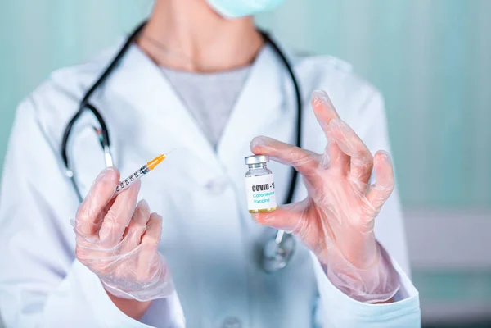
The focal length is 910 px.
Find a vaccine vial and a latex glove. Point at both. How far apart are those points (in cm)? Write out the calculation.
Vaccine vial: pixel (259, 184), depth ≈ 87.3 cm
Latex glove: pixel (339, 205), depth ≈ 90.6 cm
Offset in the image plane ≈ 8.3 cm
Depth offset = 90.6 − 87.3 = 3.3 cm
Straight-line distance = √(offset in the image plane² + depth offset²) = √(8.3² + 3.3²) = 8.9 cm
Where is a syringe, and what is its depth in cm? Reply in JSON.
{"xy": [138, 175], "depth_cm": 87.6}
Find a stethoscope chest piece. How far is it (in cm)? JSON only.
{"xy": [278, 252], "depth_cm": 102.2}
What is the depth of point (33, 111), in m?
1.066
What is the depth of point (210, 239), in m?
1.042
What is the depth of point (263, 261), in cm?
104.0
